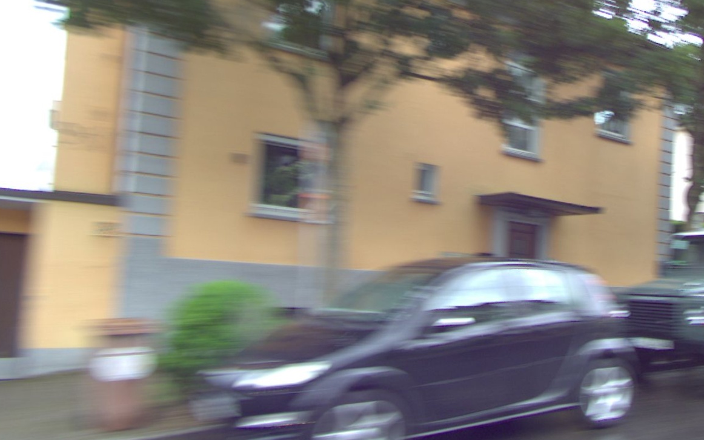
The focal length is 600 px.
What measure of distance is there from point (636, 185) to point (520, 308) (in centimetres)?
1069

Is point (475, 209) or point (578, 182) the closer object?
point (475, 209)

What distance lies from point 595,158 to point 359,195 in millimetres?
6439

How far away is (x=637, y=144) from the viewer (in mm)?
14584

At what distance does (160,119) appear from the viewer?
9541mm

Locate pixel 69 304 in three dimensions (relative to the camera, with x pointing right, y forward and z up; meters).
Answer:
(-3.95, 8.94, -1.16)

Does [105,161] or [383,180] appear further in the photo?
[383,180]

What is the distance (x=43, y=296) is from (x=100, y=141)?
2548 mm

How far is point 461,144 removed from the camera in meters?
12.0

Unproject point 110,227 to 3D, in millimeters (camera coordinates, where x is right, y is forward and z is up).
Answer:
(-3493, 9225, -118)

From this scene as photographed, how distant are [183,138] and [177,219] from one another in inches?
48.0

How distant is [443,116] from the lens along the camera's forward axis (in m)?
11.9

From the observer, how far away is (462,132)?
1207cm

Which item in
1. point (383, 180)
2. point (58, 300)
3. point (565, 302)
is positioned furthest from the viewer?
point (383, 180)

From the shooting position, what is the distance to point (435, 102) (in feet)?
38.8

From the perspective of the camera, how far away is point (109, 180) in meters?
9.99

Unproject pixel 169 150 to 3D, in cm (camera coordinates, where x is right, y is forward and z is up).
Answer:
(-276, 962, 103)

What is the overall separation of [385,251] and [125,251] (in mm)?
4398

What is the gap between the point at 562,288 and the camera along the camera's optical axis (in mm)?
5358

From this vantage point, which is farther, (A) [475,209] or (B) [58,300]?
(A) [475,209]

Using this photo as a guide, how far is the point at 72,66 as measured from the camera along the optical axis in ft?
32.6

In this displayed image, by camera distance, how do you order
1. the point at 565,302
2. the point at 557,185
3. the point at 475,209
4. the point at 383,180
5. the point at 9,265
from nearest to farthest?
the point at 565,302, the point at 9,265, the point at 383,180, the point at 475,209, the point at 557,185

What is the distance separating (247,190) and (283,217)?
75 centimetres
